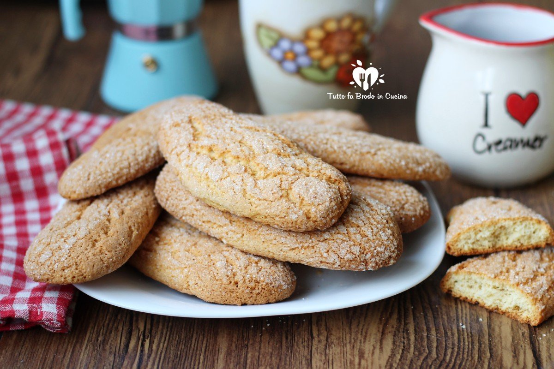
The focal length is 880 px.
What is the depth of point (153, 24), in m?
0.576
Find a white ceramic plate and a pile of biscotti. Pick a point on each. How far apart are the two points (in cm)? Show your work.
White ceramic plate: pixel (308, 282), depth ~ 41.8 cm
Pile of biscotti: pixel (233, 199), depth ~ 38.3 cm
Gap in the image plane ~ 5.2 cm
Depth gap = 41.8 - 38.3 = 3.5 cm
Straight-line distance = sqrt(gap in the image plane**2 + depth gap**2) = sqrt(5.2**2 + 3.5**2) = 6.3 cm
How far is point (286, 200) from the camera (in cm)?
38.1
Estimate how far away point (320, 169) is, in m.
0.397
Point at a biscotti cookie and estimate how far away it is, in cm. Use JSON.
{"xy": [306, 247], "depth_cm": 38.8}
